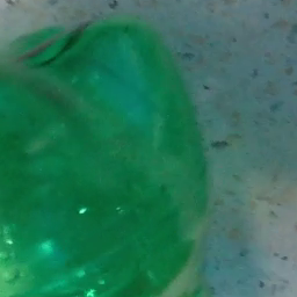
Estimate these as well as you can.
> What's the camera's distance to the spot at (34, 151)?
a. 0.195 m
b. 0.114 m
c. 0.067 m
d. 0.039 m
c.
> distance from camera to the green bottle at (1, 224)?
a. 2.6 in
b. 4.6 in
a.
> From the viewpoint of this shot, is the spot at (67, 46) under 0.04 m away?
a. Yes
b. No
b.
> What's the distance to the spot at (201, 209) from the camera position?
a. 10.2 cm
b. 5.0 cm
a.
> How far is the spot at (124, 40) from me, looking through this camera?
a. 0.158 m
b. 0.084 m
b.
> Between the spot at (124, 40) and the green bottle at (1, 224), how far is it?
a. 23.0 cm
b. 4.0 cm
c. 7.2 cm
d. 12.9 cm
b.
